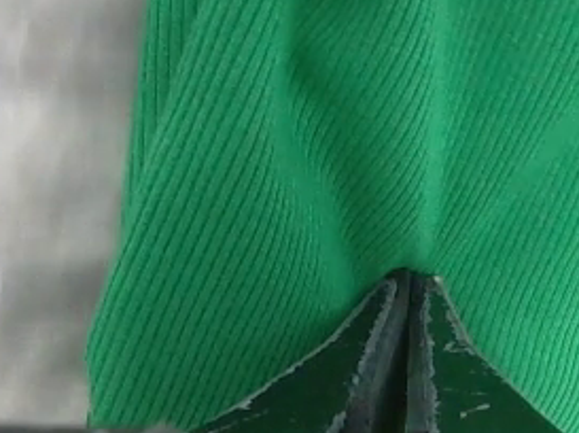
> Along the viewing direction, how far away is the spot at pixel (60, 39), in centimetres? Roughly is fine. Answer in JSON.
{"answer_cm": 12}
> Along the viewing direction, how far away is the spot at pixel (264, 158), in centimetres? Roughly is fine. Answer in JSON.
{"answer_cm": 12}
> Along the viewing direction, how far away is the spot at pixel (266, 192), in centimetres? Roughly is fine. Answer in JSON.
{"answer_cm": 13}
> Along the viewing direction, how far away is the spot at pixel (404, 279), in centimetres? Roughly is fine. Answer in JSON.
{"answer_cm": 14}
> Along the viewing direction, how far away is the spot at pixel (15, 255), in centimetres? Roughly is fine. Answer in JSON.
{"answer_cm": 13}
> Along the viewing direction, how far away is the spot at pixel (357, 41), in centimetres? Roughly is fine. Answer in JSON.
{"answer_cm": 13}
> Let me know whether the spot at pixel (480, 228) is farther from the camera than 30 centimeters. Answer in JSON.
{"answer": false}
